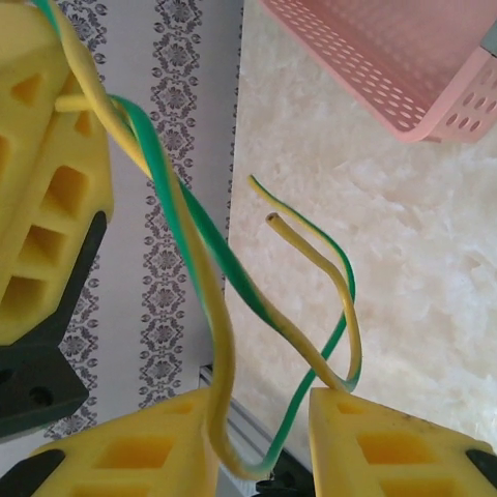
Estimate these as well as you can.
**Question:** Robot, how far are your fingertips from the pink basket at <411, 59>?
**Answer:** approx. 0.337 m

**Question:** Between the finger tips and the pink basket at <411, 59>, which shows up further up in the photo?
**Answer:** the pink basket at <411, 59>

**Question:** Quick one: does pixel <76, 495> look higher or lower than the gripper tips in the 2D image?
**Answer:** lower

